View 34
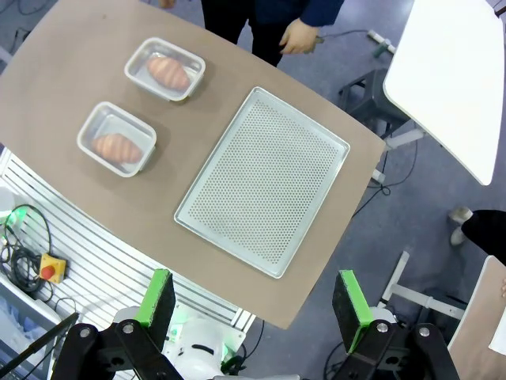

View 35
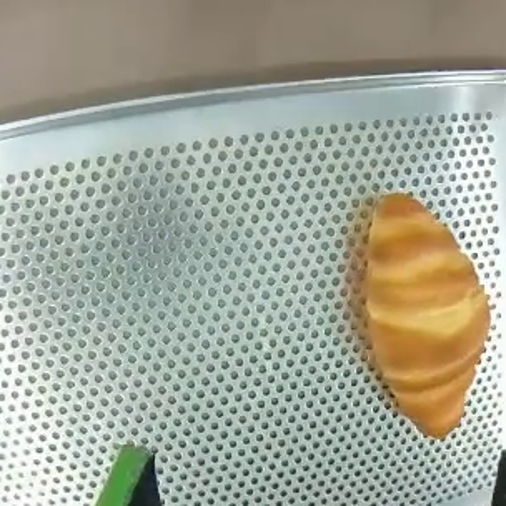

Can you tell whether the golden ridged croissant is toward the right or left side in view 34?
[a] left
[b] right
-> [a] left
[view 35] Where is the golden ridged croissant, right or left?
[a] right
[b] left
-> [a] right
